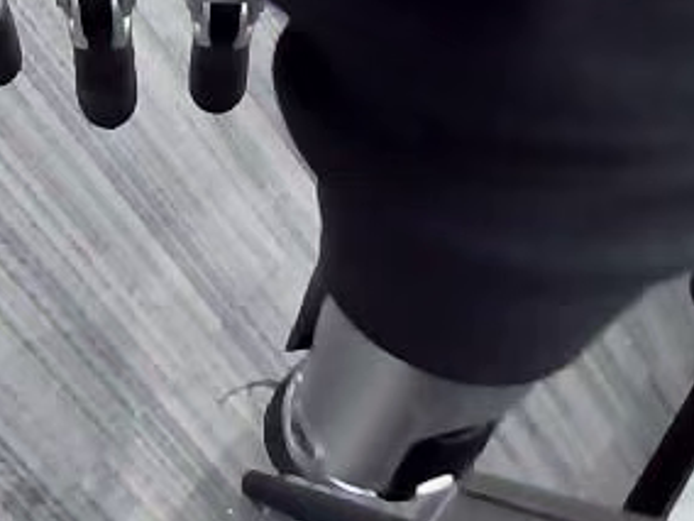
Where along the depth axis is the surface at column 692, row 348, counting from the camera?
Around 110.9 cm.
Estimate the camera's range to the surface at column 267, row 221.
Around 70.5 cm.
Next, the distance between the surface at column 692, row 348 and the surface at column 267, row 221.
Around 67.9 cm.
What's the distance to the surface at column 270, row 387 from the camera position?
Around 70.8 cm.
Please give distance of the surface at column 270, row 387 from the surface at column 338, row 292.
Around 62.2 cm.
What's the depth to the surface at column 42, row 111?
Around 56.0 cm.
